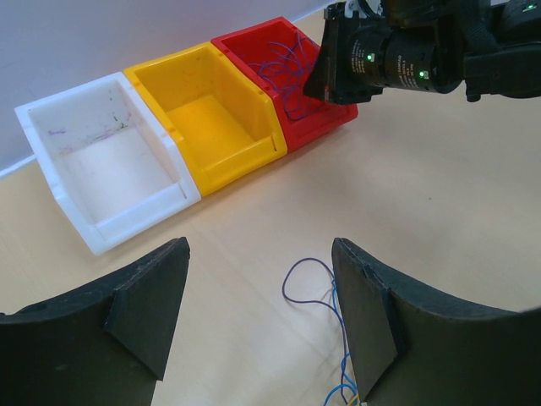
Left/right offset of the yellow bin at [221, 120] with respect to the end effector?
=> left by 65 millimeters
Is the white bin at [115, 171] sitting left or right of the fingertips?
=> left
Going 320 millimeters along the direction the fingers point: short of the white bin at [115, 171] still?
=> no
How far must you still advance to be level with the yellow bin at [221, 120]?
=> 303 millimeters
